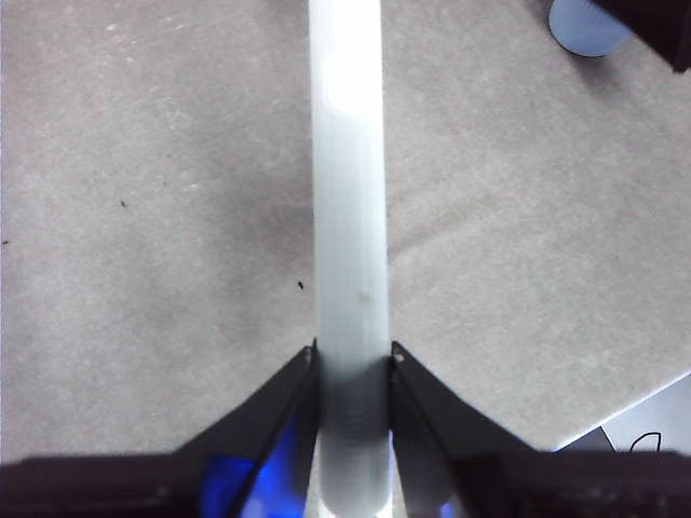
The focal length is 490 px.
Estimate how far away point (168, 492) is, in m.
0.052
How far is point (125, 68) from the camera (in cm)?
34.6
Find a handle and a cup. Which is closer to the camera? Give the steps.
Handle: at (348, 216), depth ≈ 11.5 cm
Cup: at (587, 26), depth ≈ 34.1 cm
Compare the depths: 11.5 < 34.1
Closer: handle
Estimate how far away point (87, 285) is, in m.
0.302
